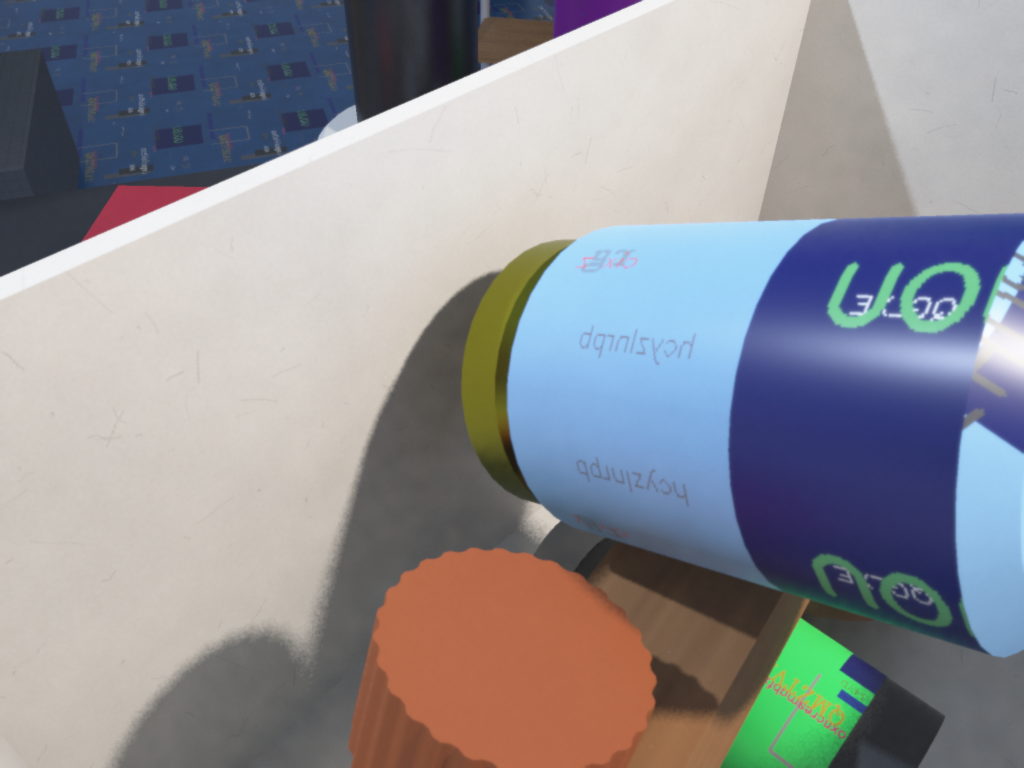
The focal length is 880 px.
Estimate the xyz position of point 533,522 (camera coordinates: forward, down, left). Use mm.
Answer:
(311, 49, -8)

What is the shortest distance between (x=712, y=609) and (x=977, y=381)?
0.300ft

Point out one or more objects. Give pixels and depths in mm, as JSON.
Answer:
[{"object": "jar", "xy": [777, 406], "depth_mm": 135}]

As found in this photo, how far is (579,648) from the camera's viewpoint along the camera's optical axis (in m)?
0.151

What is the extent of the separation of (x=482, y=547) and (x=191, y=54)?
2539 millimetres

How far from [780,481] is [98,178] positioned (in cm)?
212.0

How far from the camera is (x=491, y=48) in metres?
1.723

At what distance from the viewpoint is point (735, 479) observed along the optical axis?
0.465 feet

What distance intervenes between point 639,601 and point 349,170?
11.1 centimetres

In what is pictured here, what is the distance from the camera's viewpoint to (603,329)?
163 mm

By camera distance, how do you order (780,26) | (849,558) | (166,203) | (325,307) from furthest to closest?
1. (166,203)
2. (780,26)
3. (325,307)
4. (849,558)

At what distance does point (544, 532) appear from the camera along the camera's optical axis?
0.308m

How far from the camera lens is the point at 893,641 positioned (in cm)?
27.8

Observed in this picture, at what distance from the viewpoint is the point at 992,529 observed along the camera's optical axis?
11.7cm

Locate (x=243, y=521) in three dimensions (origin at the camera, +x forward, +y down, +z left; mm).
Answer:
(196, 31, 60)

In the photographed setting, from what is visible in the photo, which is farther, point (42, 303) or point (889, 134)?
point (889, 134)

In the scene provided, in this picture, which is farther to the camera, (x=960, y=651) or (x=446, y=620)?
(x=960, y=651)

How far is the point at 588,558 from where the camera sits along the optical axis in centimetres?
24.9
